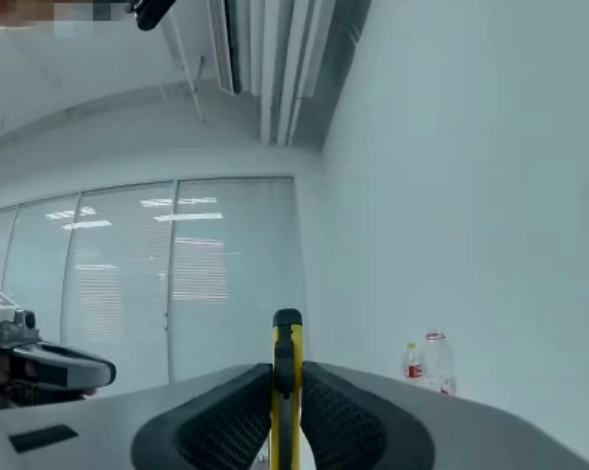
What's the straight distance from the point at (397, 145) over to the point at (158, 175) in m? 2.12m
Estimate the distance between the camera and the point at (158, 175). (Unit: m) 2.03m
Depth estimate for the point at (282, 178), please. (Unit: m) 2.17m
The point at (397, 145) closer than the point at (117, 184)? yes
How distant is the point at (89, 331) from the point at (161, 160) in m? 1.78m
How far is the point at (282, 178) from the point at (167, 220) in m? 1.15m
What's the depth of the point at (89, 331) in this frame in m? 1.48m
